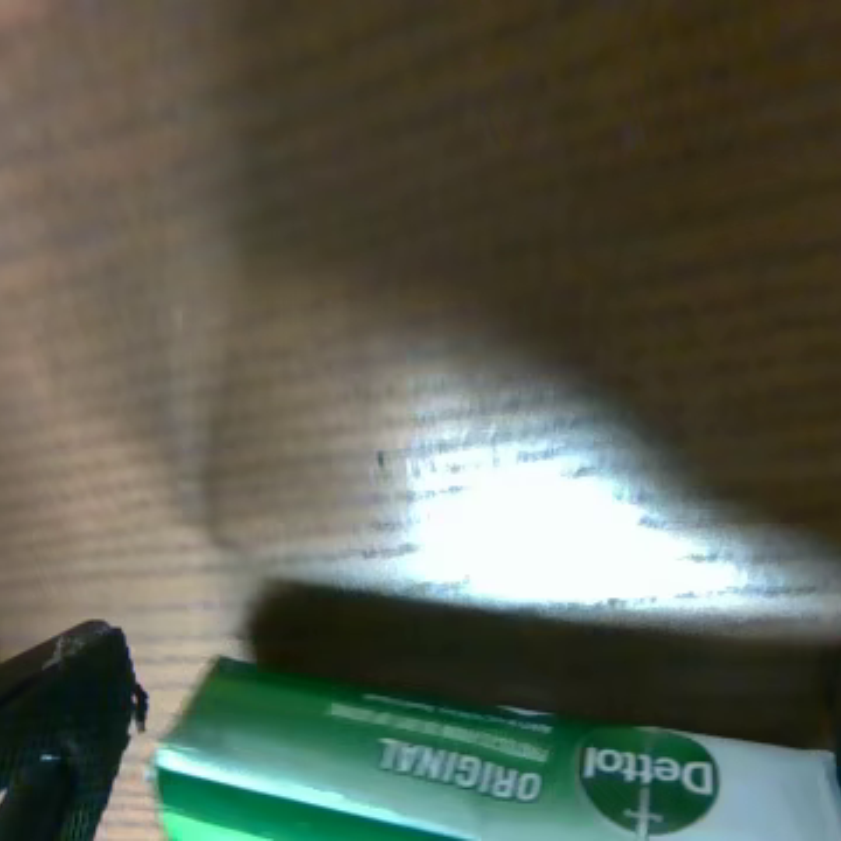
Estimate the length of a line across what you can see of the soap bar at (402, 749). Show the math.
Physical size ≈ 8.2 cm
Edge pixels: (160, 749), (788, 749)
Size in the image = 788 − 160 = 628 px
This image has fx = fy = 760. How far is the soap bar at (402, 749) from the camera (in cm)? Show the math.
Depth = focal length × physical size ÷ size in the image = 760 × 8.2 ÷ 628 = 9.9 cm
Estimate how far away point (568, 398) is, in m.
0.092
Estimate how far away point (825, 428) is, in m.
0.086
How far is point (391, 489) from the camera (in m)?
0.103
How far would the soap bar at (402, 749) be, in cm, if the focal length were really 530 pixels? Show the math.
Depth = focal length × physical size ÷ size in the image = 530 × 8.2 ÷ 628 = 6.9 cm
